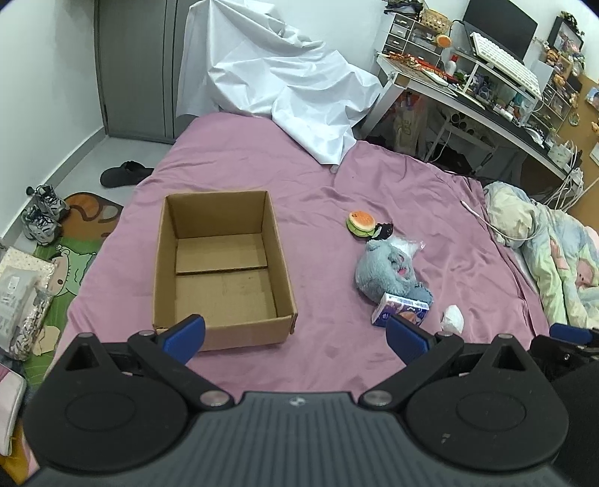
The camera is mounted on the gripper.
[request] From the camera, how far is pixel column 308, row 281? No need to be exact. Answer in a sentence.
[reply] Pixel column 308, row 281 sits about 43 centimetres away.
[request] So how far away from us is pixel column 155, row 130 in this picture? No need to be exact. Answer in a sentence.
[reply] Pixel column 155, row 130 sits about 131 centimetres away.
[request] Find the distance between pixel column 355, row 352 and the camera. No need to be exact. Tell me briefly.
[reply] Close to 37 centimetres.
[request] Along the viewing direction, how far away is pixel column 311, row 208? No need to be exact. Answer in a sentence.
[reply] It's about 53 centimetres away.
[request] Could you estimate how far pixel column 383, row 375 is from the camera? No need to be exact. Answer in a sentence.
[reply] The camera is 35 centimetres from pixel column 383, row 375.
